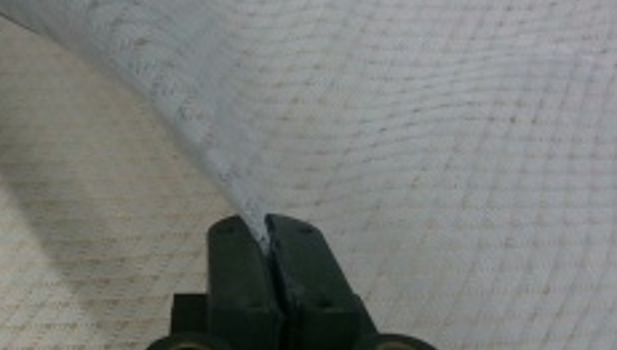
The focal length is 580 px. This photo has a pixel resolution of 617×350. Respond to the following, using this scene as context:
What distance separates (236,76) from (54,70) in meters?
0.058

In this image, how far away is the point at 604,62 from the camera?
0.223 metres

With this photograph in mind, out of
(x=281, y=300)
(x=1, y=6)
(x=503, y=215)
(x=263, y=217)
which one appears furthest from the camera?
(x=503, y=215)

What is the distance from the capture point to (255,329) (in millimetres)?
78

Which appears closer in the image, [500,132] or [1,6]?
[1,6]

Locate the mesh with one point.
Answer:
[468,148]

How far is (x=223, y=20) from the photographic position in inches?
7.75

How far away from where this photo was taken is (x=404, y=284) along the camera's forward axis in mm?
179

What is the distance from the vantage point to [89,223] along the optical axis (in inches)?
6.45

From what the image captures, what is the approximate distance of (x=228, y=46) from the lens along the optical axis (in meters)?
0.193

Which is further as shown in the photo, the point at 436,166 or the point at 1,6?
the point at 436,166

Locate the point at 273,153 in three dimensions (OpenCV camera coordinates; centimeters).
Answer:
(-1.2, -0.7, 18.7)

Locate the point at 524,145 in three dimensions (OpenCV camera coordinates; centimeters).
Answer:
(6.8, -0.9, 20.2)

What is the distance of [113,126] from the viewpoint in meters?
0.174

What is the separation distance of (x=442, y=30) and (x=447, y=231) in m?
0.073

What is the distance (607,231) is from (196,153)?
5.43 inches

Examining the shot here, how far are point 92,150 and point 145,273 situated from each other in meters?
0.042

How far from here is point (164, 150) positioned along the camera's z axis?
0.175 m
